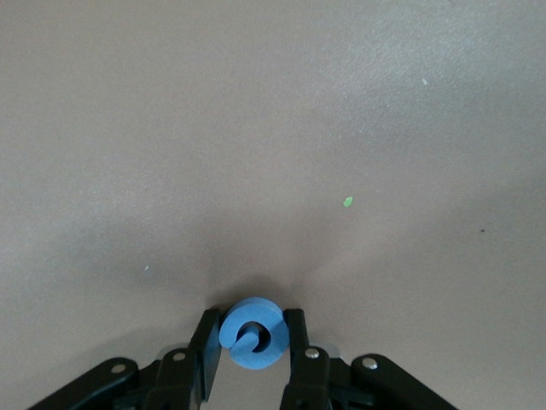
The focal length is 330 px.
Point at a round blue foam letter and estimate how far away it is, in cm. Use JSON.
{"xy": [253, 333], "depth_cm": 15.0}
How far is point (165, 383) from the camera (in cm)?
9.8
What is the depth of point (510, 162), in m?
0.146
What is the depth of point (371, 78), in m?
0.144
